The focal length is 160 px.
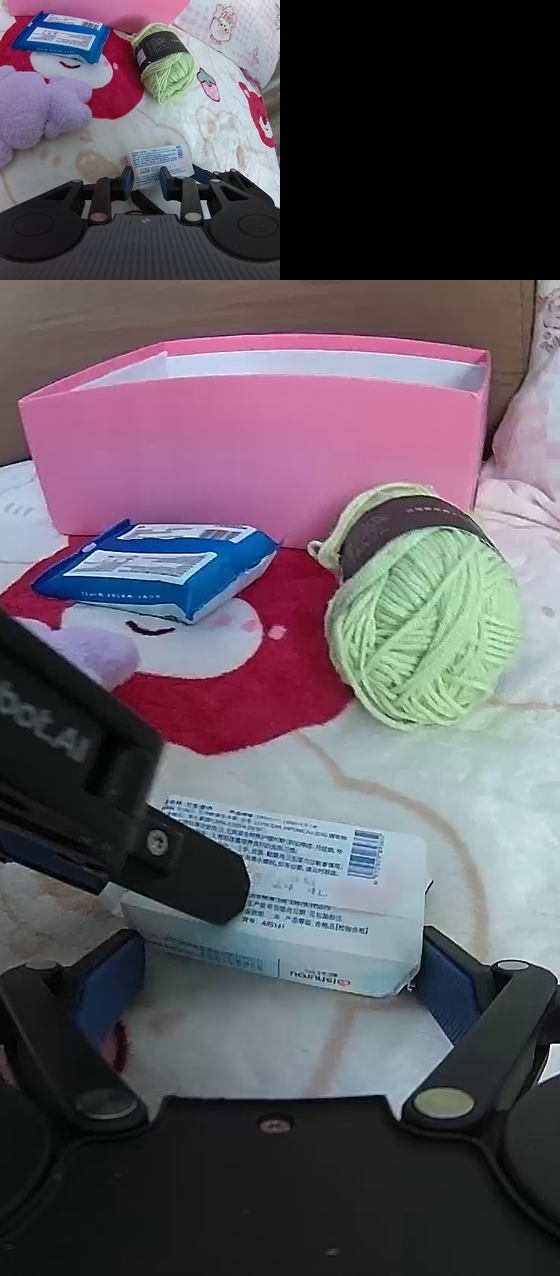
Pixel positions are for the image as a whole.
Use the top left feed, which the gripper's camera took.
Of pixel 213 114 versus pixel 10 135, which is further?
pixel 213 114

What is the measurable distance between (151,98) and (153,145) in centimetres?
6.7

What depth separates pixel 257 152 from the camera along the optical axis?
32.4 cm

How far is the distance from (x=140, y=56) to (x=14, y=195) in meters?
0.215

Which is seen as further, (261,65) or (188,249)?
(261,65)

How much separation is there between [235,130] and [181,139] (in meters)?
0.163

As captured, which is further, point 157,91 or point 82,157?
point 157,91

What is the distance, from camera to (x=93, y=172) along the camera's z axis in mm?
147

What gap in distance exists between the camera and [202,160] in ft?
0.722

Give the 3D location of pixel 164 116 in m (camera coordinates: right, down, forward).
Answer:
(0.033, -0.032, 0.212)

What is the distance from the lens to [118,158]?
6.48 inches

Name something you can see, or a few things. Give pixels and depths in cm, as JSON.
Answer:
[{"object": "purple plush toy", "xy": [35, 109], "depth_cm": 11.0}]

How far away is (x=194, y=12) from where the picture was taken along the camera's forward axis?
282 millimetres

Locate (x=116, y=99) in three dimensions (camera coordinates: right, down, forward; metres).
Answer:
(-0.028, -0.048, 0.186)

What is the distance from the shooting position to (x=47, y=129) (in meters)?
0.122

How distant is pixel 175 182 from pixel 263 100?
0.578m

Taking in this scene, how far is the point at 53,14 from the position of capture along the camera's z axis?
15.2 centimetres

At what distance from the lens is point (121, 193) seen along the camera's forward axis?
98 millimetres
